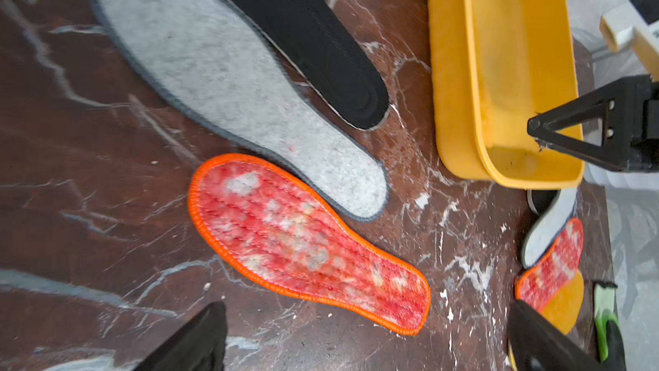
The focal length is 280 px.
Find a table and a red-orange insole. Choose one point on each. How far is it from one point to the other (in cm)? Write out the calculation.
Table: at (59, 168), depth ≈ 15.5 cm
Red-orange insole: at (308, 242), depth ≈ 22.3 cm
Gap across the image ≈ 13.7 cm
Depth gap = 22.3 − 15.5 = 6.8 cm
Straight-line distance = √(gap across the image² + depth gap²) = √(13.7² + 6.8²) = 15.3 cm
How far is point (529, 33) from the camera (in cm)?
45.5
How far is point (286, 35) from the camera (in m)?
0.231
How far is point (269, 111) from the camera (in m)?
0.217
